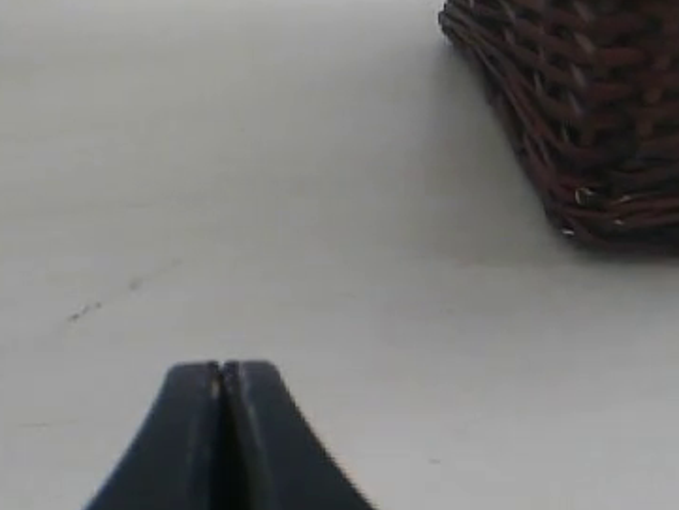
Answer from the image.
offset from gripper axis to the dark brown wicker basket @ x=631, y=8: 15.6 cm to the right / 1.1 cm up.
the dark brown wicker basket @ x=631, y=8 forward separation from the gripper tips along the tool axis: 25.1 cm.
